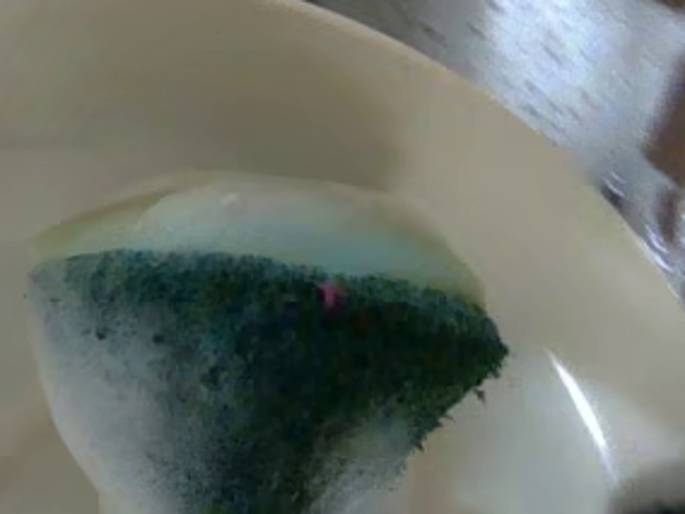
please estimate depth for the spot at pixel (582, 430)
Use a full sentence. In camera coordinates, the spot at pixel (582, 430) has a depth of 119mm.
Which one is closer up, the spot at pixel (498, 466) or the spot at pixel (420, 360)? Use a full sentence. Comparing the spot at pixel (498, 466) with the spot at pixel (420, 360), the nearer to the camera is the spot at pixel (420, 360).
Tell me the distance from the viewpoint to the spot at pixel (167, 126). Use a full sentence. The picture puts the spot at pixel (167, 126) at a depth of 88mm.
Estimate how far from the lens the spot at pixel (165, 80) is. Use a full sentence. Measured from the camera, the spot at pixel (165, 80) is 87mm away.
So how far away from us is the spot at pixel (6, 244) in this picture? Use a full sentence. In camera coordinates, the spot at pixel (6, 244) has a depth of 84mm.
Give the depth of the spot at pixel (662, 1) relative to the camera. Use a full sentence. From the viewpoint of this photo, the spot at pixel (662, 1) is 137mm away.
